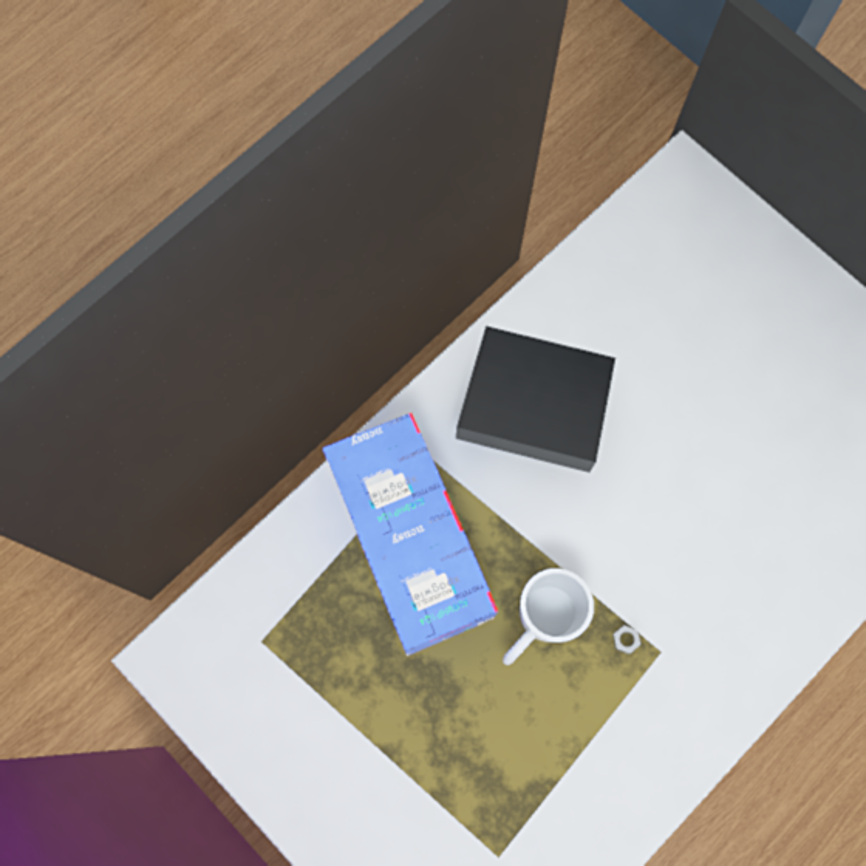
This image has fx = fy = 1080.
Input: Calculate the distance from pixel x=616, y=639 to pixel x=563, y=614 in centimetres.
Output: 6.1
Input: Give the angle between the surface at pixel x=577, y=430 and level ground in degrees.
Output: 20
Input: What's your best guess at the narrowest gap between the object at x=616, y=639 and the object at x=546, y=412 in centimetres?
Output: 17.3
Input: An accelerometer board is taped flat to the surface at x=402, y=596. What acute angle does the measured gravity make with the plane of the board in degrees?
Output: 90
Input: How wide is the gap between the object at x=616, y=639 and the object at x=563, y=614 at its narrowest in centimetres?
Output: 3.9
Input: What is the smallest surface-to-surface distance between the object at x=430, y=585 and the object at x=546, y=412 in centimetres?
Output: 4.2
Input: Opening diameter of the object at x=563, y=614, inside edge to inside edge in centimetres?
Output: 6.5
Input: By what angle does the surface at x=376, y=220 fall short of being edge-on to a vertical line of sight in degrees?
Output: 0
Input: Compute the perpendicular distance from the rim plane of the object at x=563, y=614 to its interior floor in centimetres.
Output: 7.5
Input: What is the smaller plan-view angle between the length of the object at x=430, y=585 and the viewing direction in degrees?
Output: 23
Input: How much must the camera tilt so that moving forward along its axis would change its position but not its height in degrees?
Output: 75
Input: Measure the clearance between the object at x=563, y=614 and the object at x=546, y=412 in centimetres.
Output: 12.8
